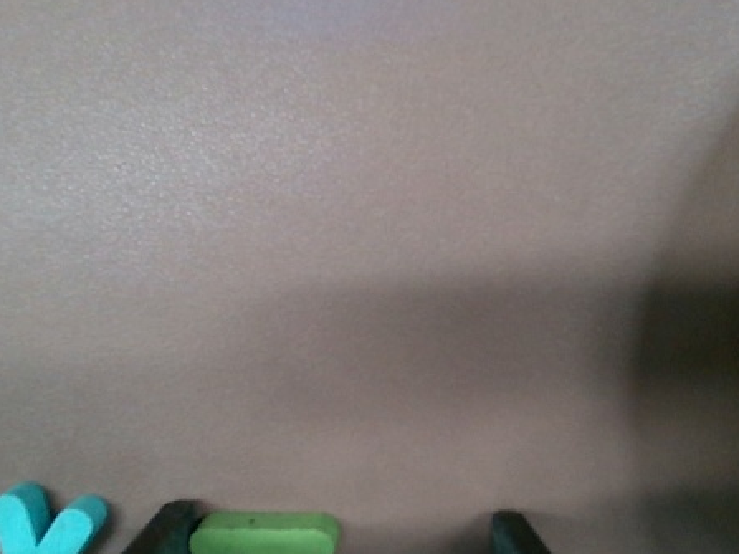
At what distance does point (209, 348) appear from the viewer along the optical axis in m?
0.145

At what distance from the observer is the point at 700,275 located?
0.135 m

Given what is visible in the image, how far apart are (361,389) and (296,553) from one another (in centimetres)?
3.9

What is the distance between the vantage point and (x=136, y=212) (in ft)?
0.475

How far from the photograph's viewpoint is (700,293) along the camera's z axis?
13.5cm

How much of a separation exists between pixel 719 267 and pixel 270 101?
104 millimetres

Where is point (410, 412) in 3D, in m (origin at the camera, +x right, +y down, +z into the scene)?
(0.009, 0.030, 0.143)

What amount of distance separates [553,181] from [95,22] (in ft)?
0.347

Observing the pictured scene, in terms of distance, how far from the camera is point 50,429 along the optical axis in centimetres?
14.9

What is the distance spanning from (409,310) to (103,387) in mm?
72

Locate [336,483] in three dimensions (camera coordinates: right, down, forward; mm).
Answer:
(-8, 47, 145)

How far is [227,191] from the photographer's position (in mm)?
143

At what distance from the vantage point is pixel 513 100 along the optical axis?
0.450 feet

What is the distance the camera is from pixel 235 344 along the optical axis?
0.145 meters

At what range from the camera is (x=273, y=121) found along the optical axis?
14.1 centimetres

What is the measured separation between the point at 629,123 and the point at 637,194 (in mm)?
15

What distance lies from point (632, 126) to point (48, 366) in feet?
0.462

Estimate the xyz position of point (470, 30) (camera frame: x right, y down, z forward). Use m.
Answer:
(0.022, -0.052, 0.137)
